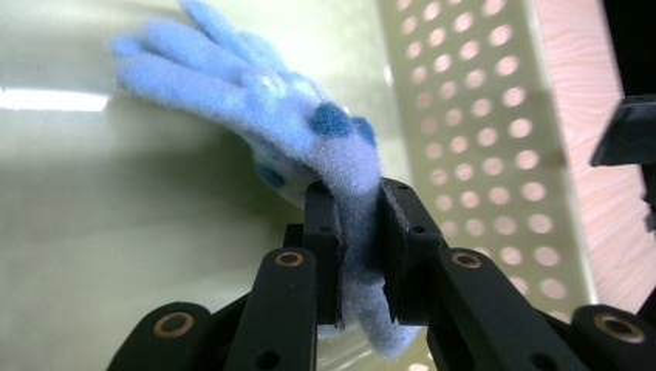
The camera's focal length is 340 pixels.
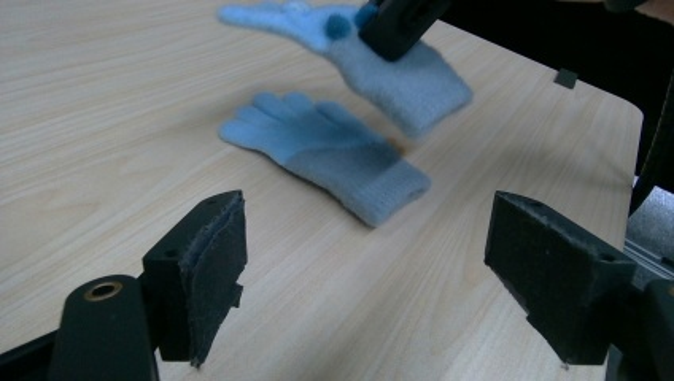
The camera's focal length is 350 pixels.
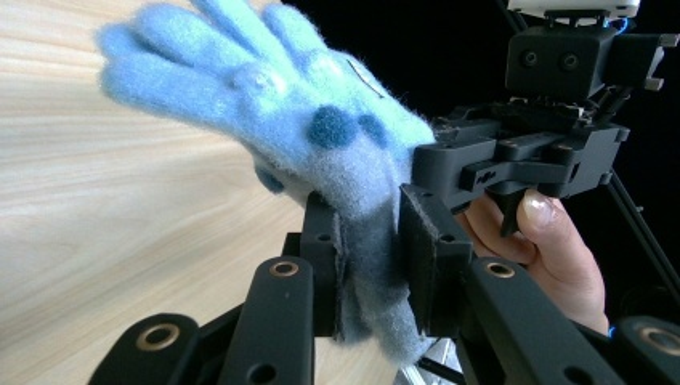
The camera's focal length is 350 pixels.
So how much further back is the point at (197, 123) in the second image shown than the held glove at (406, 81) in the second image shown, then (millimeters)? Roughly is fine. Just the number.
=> 63
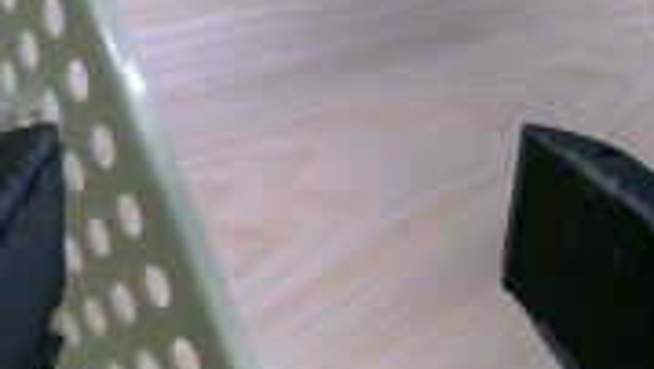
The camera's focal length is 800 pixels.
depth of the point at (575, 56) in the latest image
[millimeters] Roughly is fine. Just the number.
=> 390
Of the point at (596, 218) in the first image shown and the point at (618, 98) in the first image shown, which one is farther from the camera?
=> point at (618, 98) in the first image shown
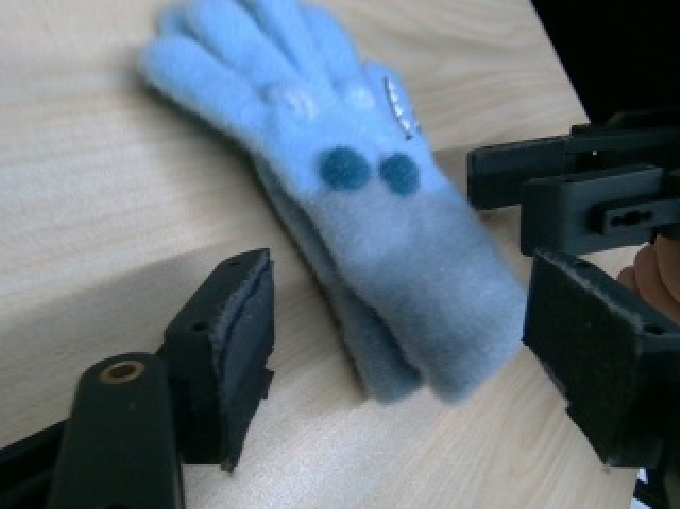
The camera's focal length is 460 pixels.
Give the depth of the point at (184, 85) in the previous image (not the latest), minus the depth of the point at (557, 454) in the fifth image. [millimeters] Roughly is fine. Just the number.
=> 72
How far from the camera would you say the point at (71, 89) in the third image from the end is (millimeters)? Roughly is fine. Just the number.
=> 222
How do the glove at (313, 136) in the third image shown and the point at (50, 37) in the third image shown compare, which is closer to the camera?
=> glove at (313, 136) in the third image shown
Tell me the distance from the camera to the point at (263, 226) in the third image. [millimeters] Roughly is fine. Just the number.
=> 302
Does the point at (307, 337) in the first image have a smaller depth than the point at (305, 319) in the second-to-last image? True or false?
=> true
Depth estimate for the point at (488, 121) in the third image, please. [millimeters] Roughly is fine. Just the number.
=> 185
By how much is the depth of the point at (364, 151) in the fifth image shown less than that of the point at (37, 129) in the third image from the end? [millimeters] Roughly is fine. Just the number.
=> 77
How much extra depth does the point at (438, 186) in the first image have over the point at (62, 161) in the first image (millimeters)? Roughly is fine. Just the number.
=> 80
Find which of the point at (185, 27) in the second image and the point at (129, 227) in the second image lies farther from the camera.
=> point at (185, 27) in the second image
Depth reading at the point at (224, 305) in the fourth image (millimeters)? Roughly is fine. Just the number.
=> 147
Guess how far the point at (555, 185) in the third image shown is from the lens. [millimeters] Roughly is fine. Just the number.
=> 144
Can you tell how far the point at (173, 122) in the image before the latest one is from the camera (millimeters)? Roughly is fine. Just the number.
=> 249
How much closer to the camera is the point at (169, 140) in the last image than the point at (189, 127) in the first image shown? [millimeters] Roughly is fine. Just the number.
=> 23
